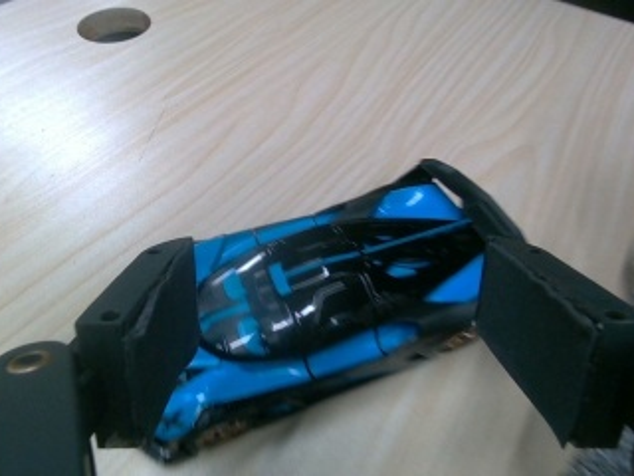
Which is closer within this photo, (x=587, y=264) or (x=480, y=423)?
(x=480, y=423)

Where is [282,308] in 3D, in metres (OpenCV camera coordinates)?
(-0.011, 0.023, 0.138)

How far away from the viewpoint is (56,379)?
6.0 centimetres

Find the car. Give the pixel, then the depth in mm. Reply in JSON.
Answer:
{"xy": [321, 284], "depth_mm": 141}

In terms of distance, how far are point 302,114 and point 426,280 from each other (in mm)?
135

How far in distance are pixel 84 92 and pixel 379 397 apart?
22.8cm

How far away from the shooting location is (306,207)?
202mm

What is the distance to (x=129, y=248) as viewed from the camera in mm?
181

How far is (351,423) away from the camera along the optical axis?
0.483 ft

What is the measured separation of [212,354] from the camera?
131 mm

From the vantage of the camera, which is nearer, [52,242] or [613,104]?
[52,242]

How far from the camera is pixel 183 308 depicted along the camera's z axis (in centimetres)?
8.9

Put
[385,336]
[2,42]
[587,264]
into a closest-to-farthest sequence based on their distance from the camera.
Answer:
[385,336] → [587,264] → [2,42]

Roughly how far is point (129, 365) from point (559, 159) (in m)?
0.242

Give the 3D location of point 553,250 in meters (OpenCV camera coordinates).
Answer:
(0.106, 0.006, 0.199)

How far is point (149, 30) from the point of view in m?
0.281

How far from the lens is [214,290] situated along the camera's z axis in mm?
143

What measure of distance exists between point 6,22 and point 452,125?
0.975 feet
